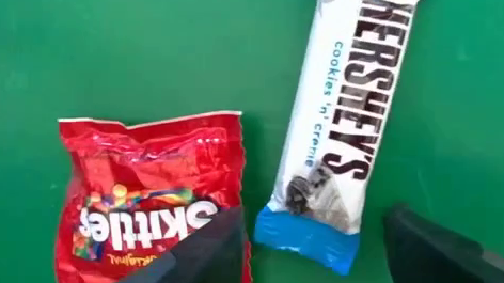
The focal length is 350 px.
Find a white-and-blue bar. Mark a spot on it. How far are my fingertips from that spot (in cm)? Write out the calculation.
Where the fingertips would meet: at (319, 219), depth ≈ 10.9 cm
White-and-blue bar: at (336, 119), depth ≈ 9.9 cm
Forward = object depth − fingertip depth = 9.9 − 10.9 = -1.0 cm
Right of the fingertips ≈ 0.4 cm
Down from the fingertips ≈ -3.0 cm
Distance = √(forward² + right² + down²) = √((-1.0)² + 0.4² + (-3.0)²) = 3.2 cm
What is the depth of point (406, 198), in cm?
10.7
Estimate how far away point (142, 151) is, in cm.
11.7
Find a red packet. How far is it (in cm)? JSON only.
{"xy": [147, 216], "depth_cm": 11.8}
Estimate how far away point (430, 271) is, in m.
0.078
